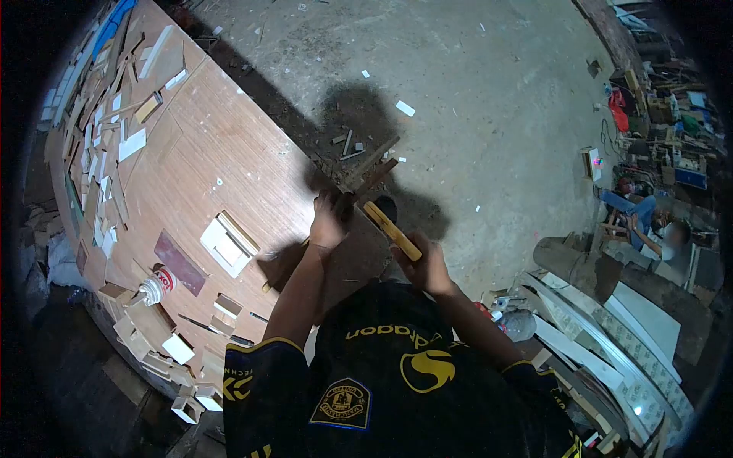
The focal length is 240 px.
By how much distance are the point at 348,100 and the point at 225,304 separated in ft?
3.814

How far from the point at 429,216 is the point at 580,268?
1233 mm

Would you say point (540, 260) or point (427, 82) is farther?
point (540, 260)

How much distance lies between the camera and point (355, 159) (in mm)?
1232

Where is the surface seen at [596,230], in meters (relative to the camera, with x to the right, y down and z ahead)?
(2.475, -0.075, 1.821)

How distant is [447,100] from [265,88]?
108.5 cm

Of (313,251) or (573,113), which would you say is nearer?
(313,251)

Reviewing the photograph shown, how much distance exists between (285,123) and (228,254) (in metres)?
0.953

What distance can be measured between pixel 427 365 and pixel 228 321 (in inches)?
24.24

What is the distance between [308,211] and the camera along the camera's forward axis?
1.799ft

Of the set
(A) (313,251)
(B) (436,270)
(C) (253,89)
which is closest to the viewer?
(B) (436,270)

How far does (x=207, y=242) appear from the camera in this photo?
1.578 ft

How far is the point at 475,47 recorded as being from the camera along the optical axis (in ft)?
3.617

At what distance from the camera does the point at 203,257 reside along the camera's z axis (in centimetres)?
52.8

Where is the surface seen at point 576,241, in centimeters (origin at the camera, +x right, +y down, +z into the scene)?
(201.0, 4.7, 176.5)

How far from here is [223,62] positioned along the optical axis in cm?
89.8

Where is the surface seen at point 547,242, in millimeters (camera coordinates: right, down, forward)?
(1533, 49, 1744)

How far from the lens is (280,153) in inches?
19.61

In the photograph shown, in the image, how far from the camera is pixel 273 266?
578 millimetres

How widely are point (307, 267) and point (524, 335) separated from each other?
1.959m

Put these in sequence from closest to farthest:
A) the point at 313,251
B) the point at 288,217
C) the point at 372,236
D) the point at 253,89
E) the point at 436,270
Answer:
the point at 436,270
the point at 313,251
the point at 288,217
the point at 372,236
the point at 253,89

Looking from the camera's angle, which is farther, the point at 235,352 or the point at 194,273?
the point at 194,273

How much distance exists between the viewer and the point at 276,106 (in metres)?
1.090
